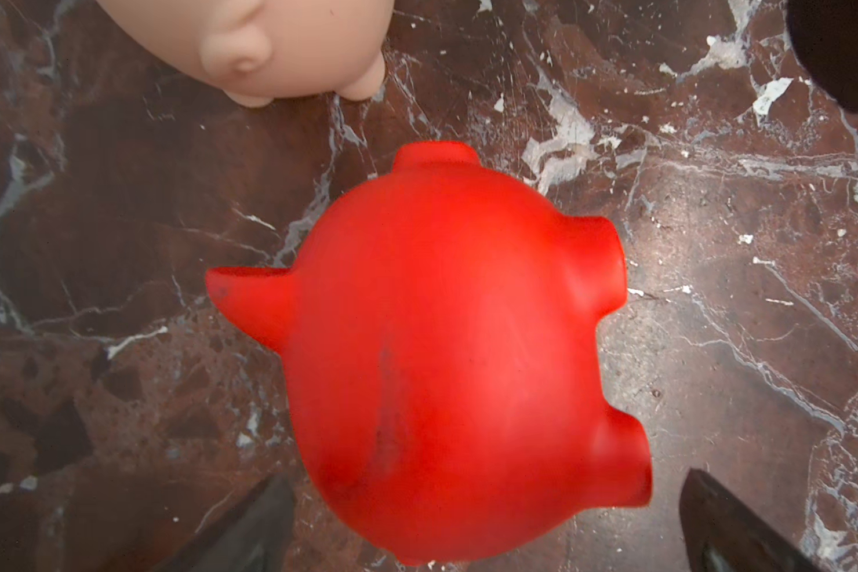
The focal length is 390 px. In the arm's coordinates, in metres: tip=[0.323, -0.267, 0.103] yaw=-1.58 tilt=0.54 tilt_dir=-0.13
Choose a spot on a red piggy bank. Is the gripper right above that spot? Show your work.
Red piggy bank: at (439, 303)
Where the gripper would land: (485, 491)
Offset right in the picture ≈ -0.011 m
Offset up in the picture ≈ 0.043 m
Picture right, in the arm's axes = (cos(yaw), sin(yaw)) = (cos(-1.58), sin(-1.58)) = (-0.009, -1.000)
Picture up, in the arm's axes = (-sin(yaw), cos(yaw)) = (1.000, -0.009)
Move = offset right × picture right + offset up × picture up = -0.011 × (-0.009, -1.000) + 0.043 × (1.000, -0.009) = (0.043, 0.011) m
Goal = tip + move = (0.323, -0.267) + (0.043, 0.011) = (0.366, -0.256) m
Distance to move = √(0.043² + 0.011²) = 0.044 m
Lined up (within 0.02 m)? 0.044 ≥ 0.02, so no
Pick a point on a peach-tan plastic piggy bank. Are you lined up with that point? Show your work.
Peach-tan plastic piggy bank: at (261, 6)
Where the gripper would land: (485, 491)
Offset right in the picture ≈ -0.062 m
Offset up in the picture ≈ 0.121 m
Picture right, in the arm's axes = (cos(yaw), sin(yaw)) = (cos(-1.58), sin(-1.58)) = (-0.009, -1.000)
Picture up, in the arm's axes = (-sin(yaw), cos(yaw)) = (1.000, -0.009)
Move = offset right × picture right + offset up × picture up = -0.062 × (-0.009, -1.000) + 0.121 × (1.000, -0.009) = (0.122, 0.061) m
Goal = tip + move = (0.323, -0.267) + (0.122, 0.061) = (0.445, -0.206) m
Distance to move = √(0.122² + 0.061²) = 0.136 m
Lined up (within 0.02 m)? 0.136 ≥ 0.02, so no
